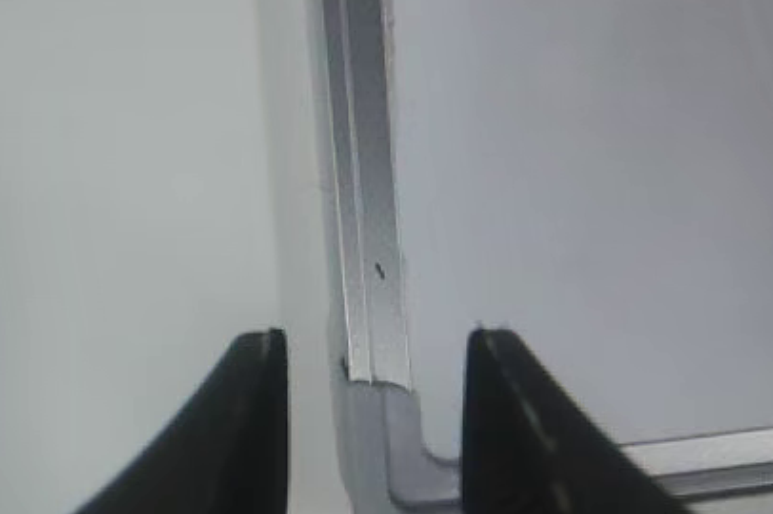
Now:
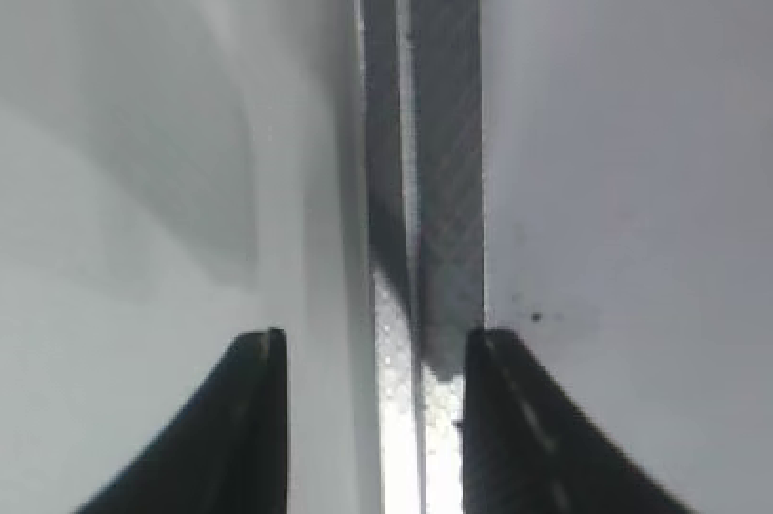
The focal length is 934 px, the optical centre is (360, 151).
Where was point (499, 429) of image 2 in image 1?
on the gripper
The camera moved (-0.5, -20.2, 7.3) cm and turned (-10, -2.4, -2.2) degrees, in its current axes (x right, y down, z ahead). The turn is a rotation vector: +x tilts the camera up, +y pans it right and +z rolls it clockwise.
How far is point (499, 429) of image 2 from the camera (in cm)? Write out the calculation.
Match in image 1: it moves with the camera, so can't triangulate
Depth ≈ 9.6 cm
